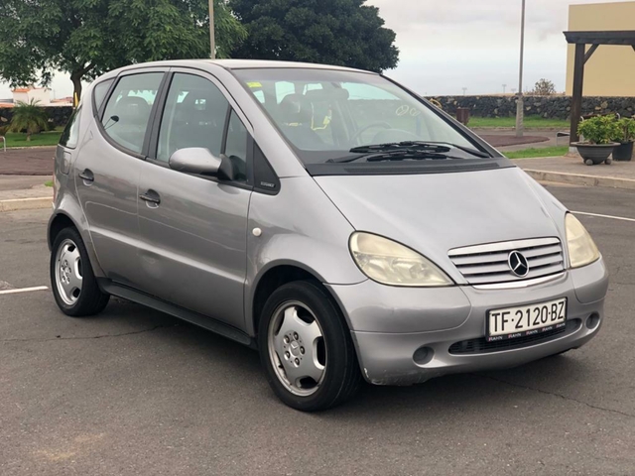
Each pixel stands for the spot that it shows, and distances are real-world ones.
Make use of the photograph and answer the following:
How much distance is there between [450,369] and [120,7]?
32.2 m

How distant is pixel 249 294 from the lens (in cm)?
412

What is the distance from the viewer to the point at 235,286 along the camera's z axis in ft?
13.8

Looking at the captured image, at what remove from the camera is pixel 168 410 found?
158 inches

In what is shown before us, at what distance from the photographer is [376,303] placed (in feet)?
11.7

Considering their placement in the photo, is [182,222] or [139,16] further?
[139,16]

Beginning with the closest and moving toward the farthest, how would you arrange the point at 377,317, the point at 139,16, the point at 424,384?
1. the point at 377,317
2. the point at 424,384
3. the point at 139,16

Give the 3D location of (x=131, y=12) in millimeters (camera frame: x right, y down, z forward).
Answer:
(-7492, -9091, 33062)

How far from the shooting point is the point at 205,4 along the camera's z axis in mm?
36938

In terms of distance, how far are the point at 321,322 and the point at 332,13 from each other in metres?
49.7

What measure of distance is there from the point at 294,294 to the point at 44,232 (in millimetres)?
6610

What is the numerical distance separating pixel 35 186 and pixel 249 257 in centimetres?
1127

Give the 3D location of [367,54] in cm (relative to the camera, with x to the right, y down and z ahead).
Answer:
(319, -1171, 5222)

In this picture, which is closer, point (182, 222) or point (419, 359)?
point (419, 359)

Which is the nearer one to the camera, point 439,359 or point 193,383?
point 439,359

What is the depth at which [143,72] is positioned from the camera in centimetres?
535

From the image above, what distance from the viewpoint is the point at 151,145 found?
4.95 m

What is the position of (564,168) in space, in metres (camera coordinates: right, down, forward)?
(5.10, -1.45, 16.98)

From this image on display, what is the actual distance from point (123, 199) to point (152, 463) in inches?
80.4

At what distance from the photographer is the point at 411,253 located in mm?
3637

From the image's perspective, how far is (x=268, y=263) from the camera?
156 inches

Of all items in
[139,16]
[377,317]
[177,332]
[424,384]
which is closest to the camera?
[377,317]

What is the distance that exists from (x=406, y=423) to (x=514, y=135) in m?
30.0
